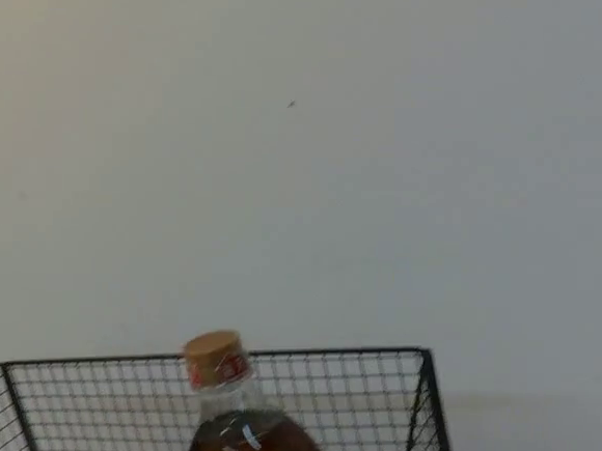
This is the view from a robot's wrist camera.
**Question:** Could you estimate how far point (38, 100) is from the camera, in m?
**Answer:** It's about 0.729 m away.

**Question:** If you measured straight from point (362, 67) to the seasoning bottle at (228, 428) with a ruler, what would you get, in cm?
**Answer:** Roughly 28.2 cm.

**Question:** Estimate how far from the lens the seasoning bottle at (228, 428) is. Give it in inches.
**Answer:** Maybe 18.5 in.

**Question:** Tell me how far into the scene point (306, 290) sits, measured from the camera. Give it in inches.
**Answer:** About 28.2 in from the camera.

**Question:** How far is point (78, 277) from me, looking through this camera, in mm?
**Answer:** Somewhere near 776 mm.

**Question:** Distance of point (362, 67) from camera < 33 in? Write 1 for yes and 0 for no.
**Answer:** 1

